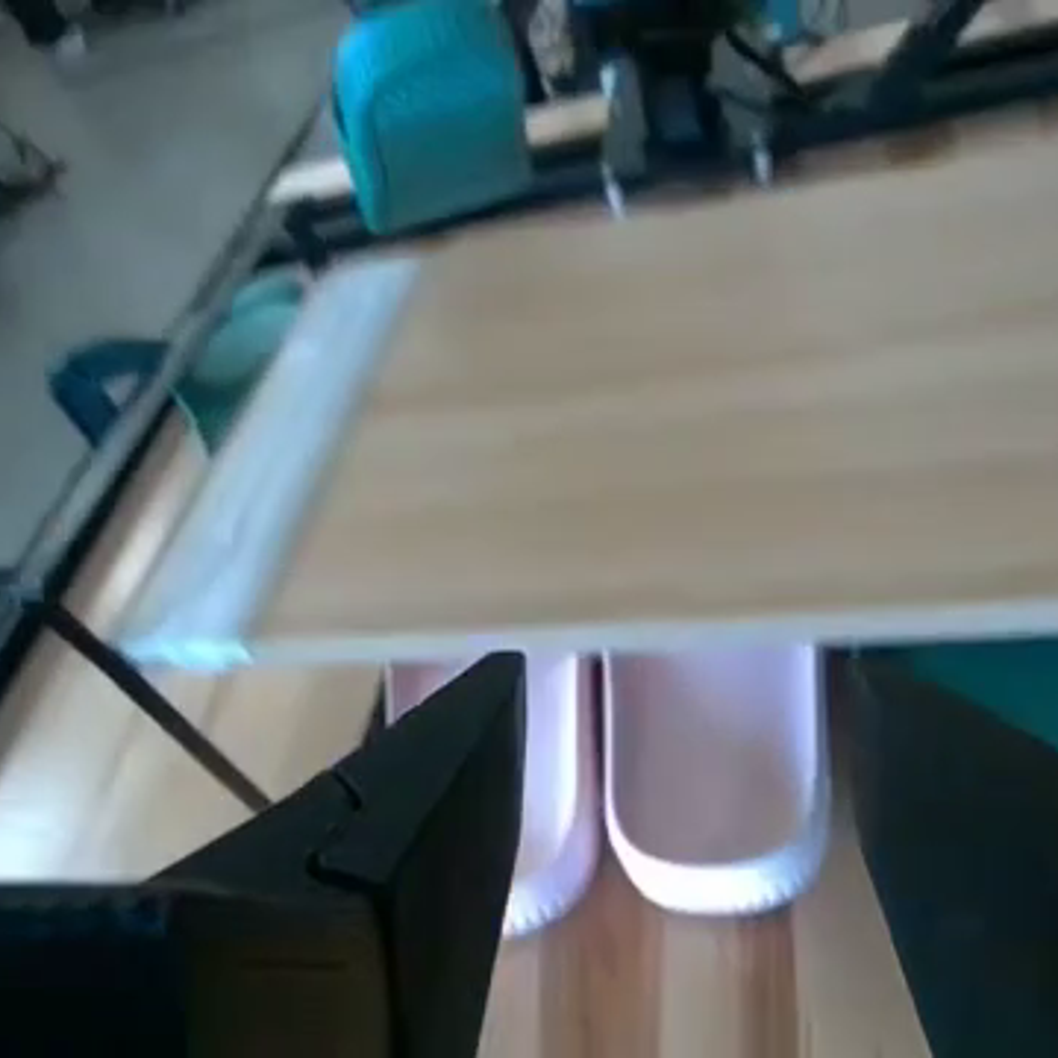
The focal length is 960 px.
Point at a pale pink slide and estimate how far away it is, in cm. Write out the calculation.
Pixel: (715, 709)
Endpoints: (606, 780), (827, 780)
Size in pixels = 827 - 606 = 221 px
Physical size ≈ 7.8 cm
Distance = focal length · physical size / size in pixels = 960 · 7.8 / 221 = 33.9 cm
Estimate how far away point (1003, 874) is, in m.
0.07
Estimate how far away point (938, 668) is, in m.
0.34
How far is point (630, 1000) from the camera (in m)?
0.32
